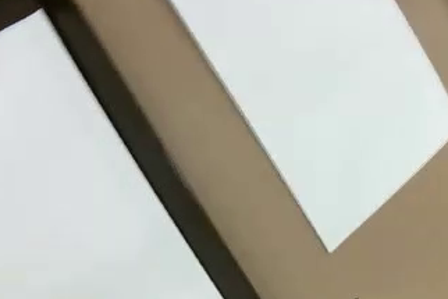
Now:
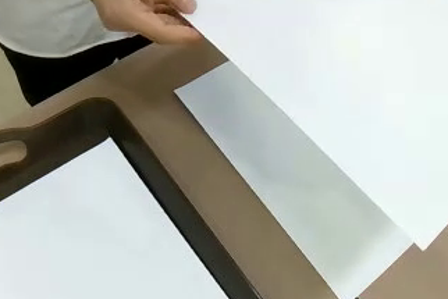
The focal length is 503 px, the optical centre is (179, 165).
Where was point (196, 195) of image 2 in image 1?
[151, 95]
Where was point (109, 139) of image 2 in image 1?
[39, 11]
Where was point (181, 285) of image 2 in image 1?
[125, 217]
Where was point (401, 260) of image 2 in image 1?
[386, 198]
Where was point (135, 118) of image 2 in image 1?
out of view
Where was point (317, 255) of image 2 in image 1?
[294, 184]
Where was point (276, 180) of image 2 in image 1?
[253, 83]
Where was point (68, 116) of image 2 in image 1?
out of view
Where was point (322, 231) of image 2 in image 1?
[302, 154]
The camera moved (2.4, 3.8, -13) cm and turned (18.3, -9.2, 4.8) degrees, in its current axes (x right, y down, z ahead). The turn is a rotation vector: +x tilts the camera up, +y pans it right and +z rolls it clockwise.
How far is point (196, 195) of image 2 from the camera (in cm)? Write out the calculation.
Match in image 1: (151, 95)
Lens distortion: small
With the camera's turn undone = (151, 95) rotated by (-18.3, 9.2, -4.8) degrees = (234, 256)
Parallax in y = 256 - 195 = 61 px
Pixels from centre = 256 - 165 = 91 px
Depth = (focal length * move down - pixels from centre * move ahead) / parallax = (503 * 3.8 - 91 * (-13)) / 61 = (1911.4 - (-1183)) / 61 = 3094.4 / 61 = 50.7 cm
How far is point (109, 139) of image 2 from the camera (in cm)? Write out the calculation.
Match in image 1: (39, 11)
Lens distortion: too large to triangulate
Depth by eye ~ 52.1 cm
